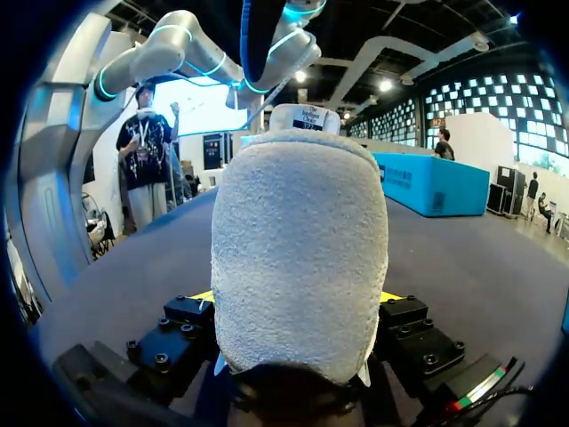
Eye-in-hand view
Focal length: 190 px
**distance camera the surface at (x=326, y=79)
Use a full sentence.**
The surface at (x=326, y=79) lies at roughly 5146mm from the camera.

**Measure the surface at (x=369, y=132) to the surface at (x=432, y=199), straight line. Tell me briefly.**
Straight-line distance, the surface at (x=369, y=132) to the surface at (x=432, y=199): 7219mm.

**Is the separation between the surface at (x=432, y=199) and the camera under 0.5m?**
yep

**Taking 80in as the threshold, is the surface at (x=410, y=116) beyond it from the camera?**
yep

